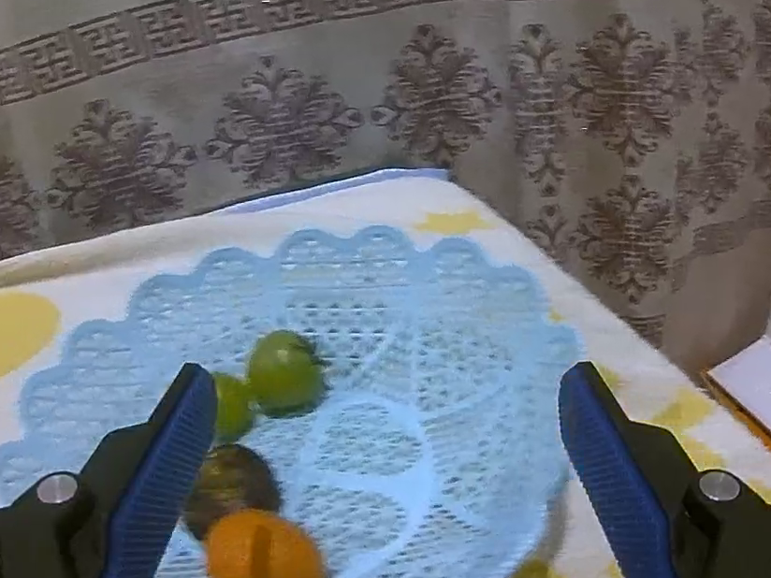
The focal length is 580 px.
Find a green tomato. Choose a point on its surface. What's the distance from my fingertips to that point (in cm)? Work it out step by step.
Where the fingertips would meet: pixel (389, 384), depth ≈ 12.9 cm
Green tomato: pixel (287, 382), depth ≈ 23.4 cm
Ahead = object depth - fingertip depth = 23.4 - 12.9 = 10.5 cm
Right of the fingertips ≈ -4.2 cm
Down from the fingertips ≈ 2.9 cm
Straight-line distance = sqrt(ahead^2 + right^2 + down^2) = sqrt(10.5^2 + (-4.2)^2 + 2.9^2) = 11.7 cm
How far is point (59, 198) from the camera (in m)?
0.47
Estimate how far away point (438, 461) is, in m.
0.21
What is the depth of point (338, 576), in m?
0.17
